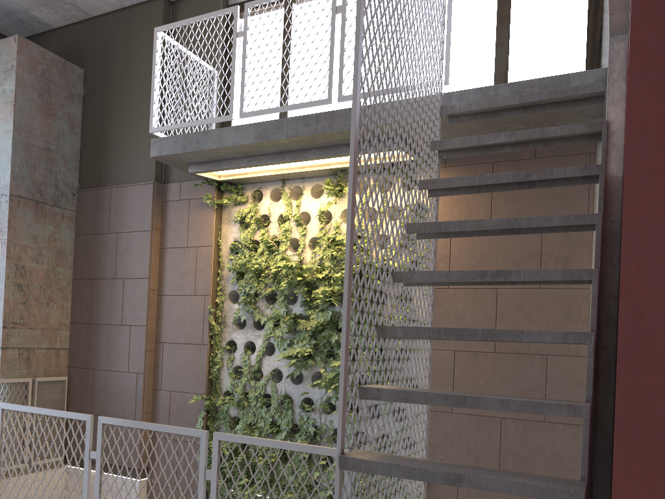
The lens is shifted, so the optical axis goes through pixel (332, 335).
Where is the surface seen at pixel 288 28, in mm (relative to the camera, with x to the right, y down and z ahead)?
(-438, -3023, 5609)

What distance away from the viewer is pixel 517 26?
4658 millimetres

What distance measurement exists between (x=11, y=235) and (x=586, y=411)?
575cm

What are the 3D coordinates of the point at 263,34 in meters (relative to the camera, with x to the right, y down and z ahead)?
(-0.69, -3.05, 5.77)

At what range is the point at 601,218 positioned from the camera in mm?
2729

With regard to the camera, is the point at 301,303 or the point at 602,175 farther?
the point at 301,303

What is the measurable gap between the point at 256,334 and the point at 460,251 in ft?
7.18

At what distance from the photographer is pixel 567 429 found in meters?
4.20

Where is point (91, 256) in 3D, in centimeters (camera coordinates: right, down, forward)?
(-270, -88, 638)

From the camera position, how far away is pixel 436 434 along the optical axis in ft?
15.2

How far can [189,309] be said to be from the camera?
5883 millimetres

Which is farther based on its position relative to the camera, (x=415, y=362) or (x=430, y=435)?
(x=430, y=435)

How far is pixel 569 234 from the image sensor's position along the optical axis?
4237mm

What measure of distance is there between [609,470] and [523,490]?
3.83 feet

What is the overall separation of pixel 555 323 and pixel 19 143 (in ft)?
18.0

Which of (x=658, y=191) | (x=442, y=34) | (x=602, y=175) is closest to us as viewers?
(x=658, y=191)

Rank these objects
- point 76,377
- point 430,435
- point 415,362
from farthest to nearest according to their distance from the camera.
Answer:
point 76,377, point 430,435, point 415,362

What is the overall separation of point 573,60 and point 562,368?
2.42 meters

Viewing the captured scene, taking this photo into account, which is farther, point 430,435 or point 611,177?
point 430,435

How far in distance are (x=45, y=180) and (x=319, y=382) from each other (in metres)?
3.79

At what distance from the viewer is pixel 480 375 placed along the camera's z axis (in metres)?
4.50

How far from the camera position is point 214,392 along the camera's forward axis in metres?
5.86

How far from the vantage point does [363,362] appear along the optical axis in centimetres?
272
